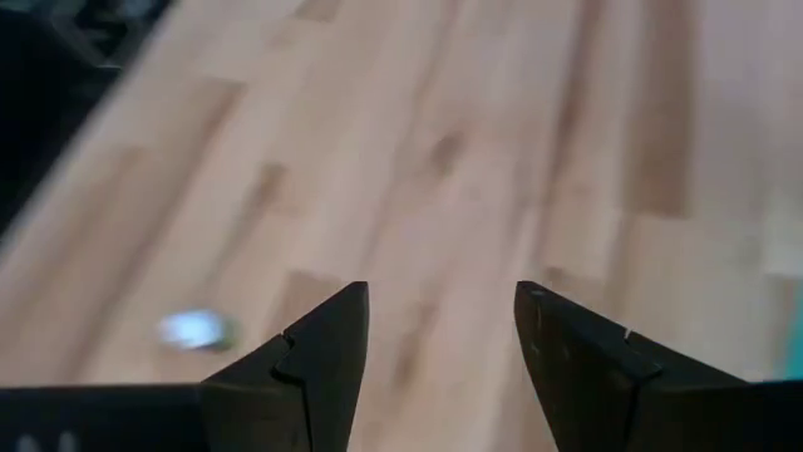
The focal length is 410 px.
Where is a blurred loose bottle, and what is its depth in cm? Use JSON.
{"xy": [195, 329], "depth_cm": 19.6}
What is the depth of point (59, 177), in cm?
27.2
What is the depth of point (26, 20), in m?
0.284
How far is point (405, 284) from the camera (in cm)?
23.6
